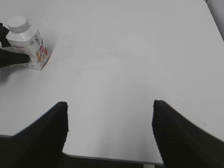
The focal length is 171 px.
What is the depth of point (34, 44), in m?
0.39
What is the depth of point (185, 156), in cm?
7.4
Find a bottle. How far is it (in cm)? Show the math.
Position in the image: (30, 47)
Opposite edges: (12, 18), (43, 66)
Apparent size = √((43 − 12)² + (66 − 18)²) = 57 px
Physical size ≈ 13.0 cm
Distance from the camera = focal length × physical size ÷ apparent size = 171 × 13.0 ÷ 57 = 39.0 cm
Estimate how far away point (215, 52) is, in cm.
49.8
